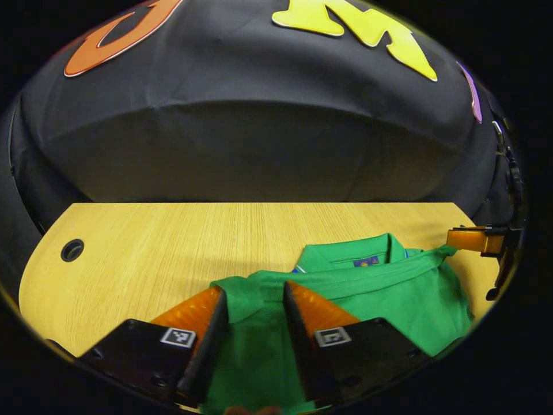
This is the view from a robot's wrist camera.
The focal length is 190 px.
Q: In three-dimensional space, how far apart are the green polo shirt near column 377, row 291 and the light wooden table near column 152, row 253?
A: 23.9 centimeters
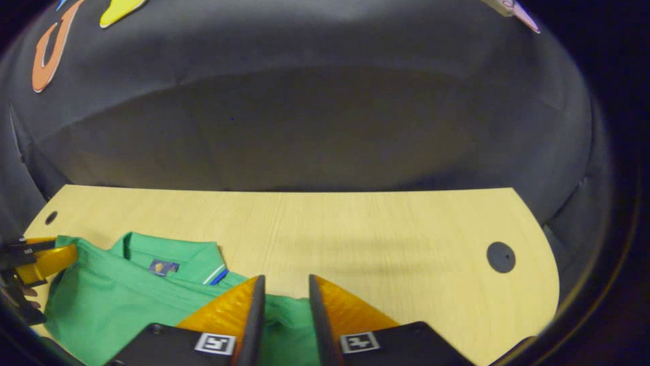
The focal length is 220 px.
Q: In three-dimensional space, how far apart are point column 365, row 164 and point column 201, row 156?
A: 22.1 centimeters
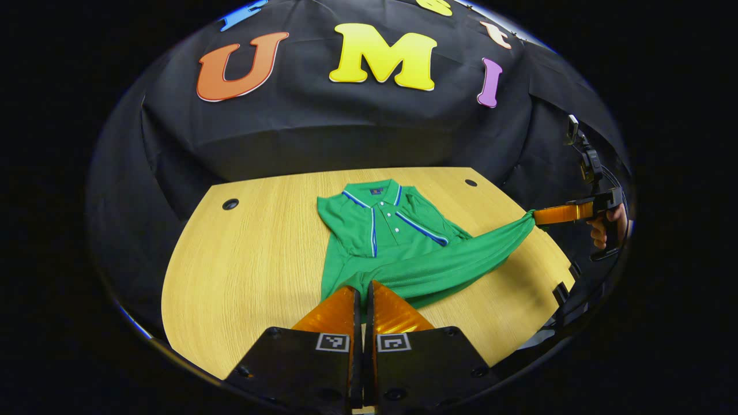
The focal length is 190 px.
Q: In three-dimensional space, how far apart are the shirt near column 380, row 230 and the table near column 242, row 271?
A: 28.7 centimeters
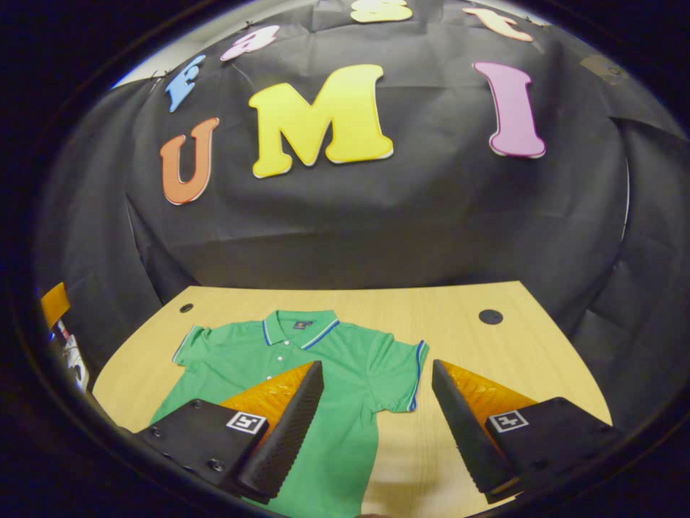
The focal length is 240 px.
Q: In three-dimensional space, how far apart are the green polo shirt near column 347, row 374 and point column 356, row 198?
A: 40.2 centimeters
